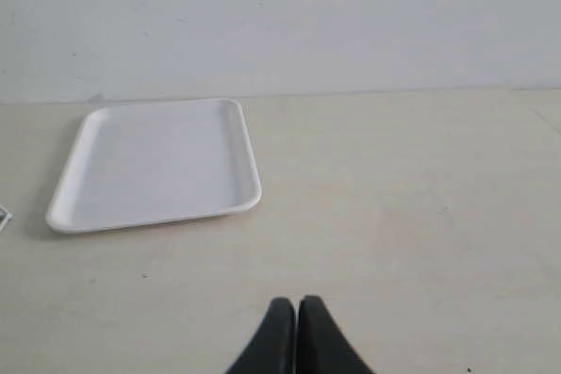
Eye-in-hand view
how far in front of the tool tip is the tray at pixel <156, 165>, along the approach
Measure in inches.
15.6 in.
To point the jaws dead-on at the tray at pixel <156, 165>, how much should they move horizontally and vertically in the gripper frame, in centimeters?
Move the gripper 15.3 cm left and 6.3 cm down.
